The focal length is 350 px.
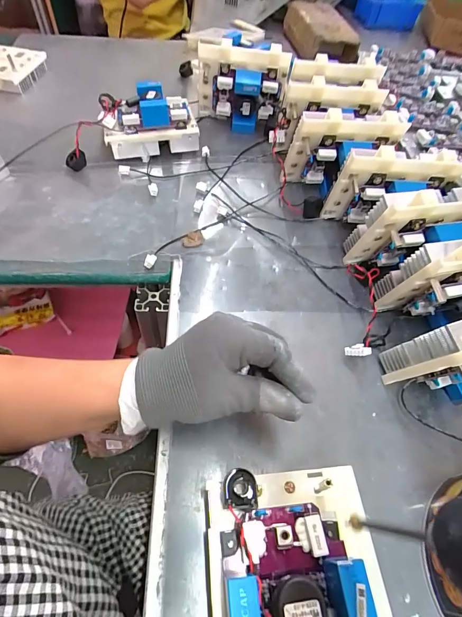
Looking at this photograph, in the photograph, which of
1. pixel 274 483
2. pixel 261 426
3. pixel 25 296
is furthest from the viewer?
pixel 25 296

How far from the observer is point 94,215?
439mm

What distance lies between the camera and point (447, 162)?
0.365 metres

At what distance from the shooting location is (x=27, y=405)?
0.274 meters

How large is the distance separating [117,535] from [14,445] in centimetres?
19.9

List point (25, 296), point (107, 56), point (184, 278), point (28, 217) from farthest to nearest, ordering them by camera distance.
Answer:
point (25, 296) → point (107, 56) → point (28, 217) → point (184, 278)

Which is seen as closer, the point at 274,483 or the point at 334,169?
the point at 274,483

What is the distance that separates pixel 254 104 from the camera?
512 millimetres

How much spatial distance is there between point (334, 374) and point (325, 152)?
264 mm

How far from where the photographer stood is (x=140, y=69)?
0.706 metres

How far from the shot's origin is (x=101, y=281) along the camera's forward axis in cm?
40.1

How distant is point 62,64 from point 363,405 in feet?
2.758

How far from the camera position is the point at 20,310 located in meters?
0.783

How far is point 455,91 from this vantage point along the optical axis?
59.0 cm

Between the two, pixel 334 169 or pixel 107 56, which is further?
pixel 107 56

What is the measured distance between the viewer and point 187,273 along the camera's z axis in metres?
0.395

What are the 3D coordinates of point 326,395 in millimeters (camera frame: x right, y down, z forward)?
(88, 81, 326)

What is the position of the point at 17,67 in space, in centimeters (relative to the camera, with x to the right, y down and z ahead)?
(-35.6, -40.2, 58.8)

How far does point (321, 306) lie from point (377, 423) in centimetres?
13.1

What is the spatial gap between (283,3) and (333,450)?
92.8 centimetres

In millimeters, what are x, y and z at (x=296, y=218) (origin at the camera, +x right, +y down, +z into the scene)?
(86, -118, 461)

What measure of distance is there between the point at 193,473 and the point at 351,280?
0.273 metres

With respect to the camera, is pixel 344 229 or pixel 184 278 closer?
pixel 184 278
